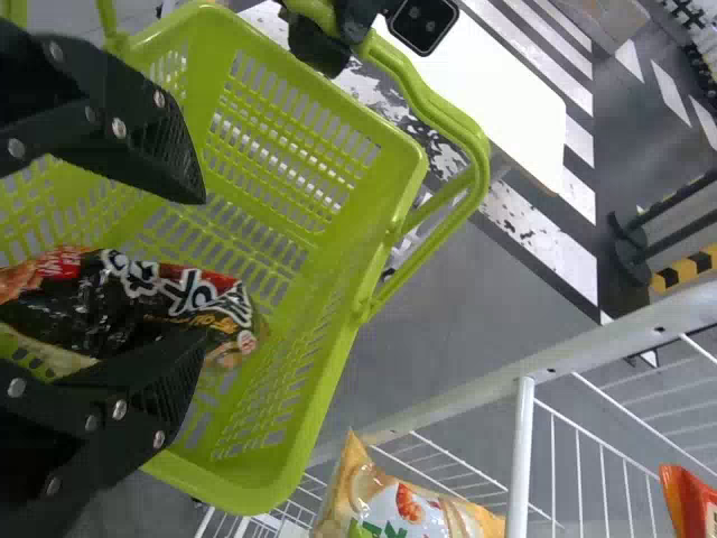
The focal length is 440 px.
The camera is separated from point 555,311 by 6.9 feet.
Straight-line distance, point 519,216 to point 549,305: 1.8 feet.
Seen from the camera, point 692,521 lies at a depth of 1.0 feet.
